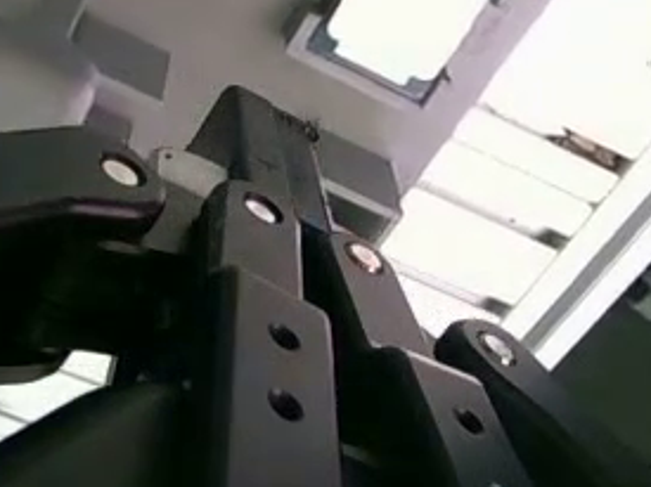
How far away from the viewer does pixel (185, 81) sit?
I'd say 13.3 in.
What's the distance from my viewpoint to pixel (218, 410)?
Approximately 3.2 in.
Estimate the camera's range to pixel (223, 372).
Its depth is about 3.4 in.
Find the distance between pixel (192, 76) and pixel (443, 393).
Around 10.1 in.
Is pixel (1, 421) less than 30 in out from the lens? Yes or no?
Yes
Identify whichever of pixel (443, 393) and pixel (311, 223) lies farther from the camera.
Pixel (311, 223) is deeper.
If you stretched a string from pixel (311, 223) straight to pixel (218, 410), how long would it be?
roughly 2.4 in
